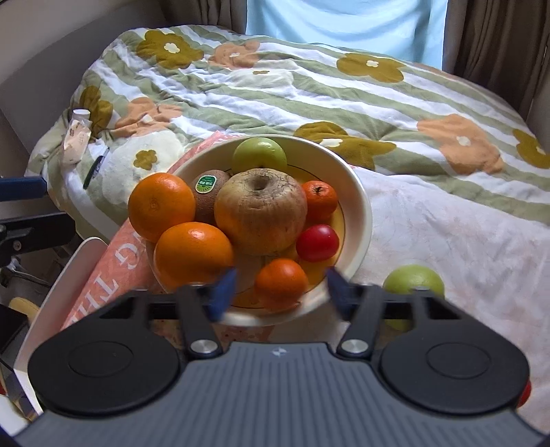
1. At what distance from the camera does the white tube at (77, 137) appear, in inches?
Looks like 25.3 inches.
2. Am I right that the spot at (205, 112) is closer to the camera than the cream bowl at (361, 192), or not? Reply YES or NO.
NO
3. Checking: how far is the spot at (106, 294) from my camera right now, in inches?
8.0 inches, roughly.
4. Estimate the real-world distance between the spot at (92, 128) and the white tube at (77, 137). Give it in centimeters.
My estimate is 9.6 centimeters.
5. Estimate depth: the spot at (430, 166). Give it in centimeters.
51.9 centimeters.
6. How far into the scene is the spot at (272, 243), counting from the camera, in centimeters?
About 18.5 centimeters from the camera.
